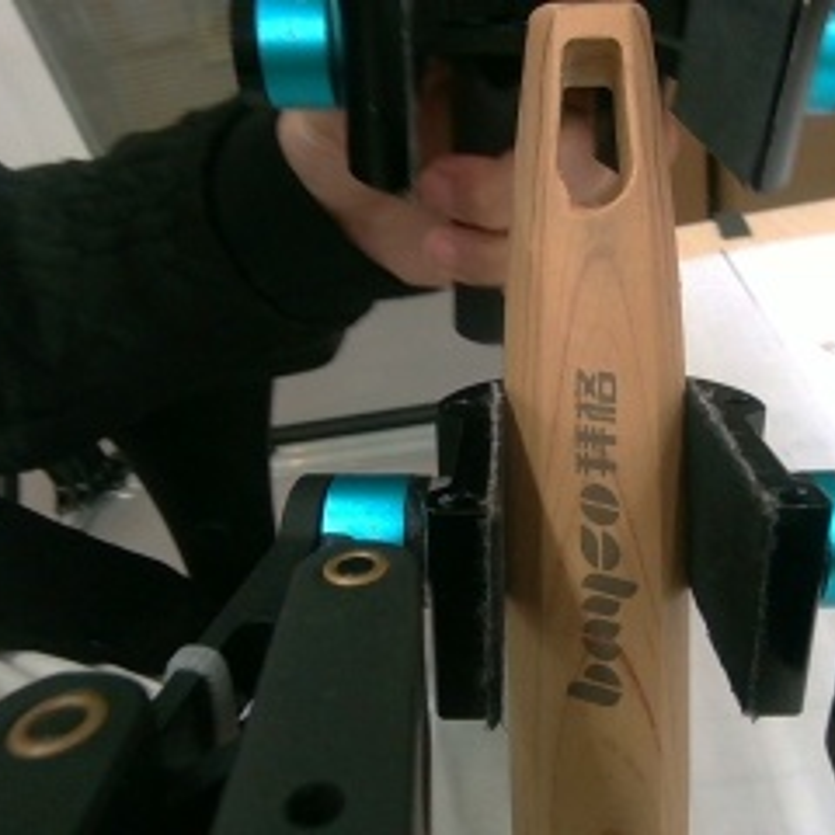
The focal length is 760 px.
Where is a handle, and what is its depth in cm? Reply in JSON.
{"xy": [593, 328], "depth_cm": 8.6}
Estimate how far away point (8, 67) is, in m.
1.61
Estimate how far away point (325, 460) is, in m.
1.51
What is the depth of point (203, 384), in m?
0.35
